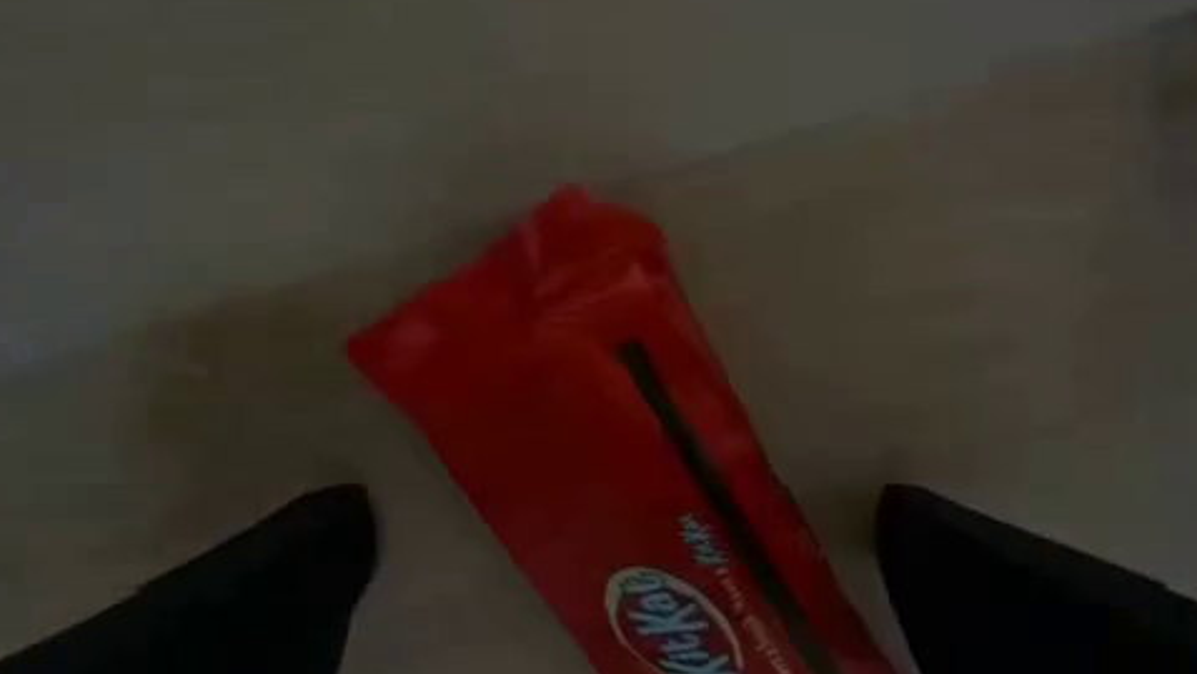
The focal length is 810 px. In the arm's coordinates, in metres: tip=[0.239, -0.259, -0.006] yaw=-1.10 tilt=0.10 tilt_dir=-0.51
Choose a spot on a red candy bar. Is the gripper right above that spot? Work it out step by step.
Red candy bar: at (652, 524)
Spot straight below the gripper: (629, 522)
Gap right in the picture ~ 0.000 m
Gap up in the picture ~ 0.007 m
Picture right, in the arm's axes = (cos(yaw), sin(yaw)) = (cos(-1.10), sin(-1.10)) = (0.454, -0.891)
Picture up, in the arm's axes = (-sin(yaw), cos(yaw)) = (0.891, 0.454)
Move = gap right * picture right + gap up * picture up = 0.000 * (0.454, -0.891) + 0.007 * (0.891, 0.454) = (0.006, 0.003) m
Goal = tip + move = (0.239, -0.259) + (0.006, 0.003) = (0.245, -0.256) m
Length of the move = sqrt(0.006**2 + 0.003**2) = 0.007 m
Lined up (within 0.02 m)? 0.007 < 0.02, so yes
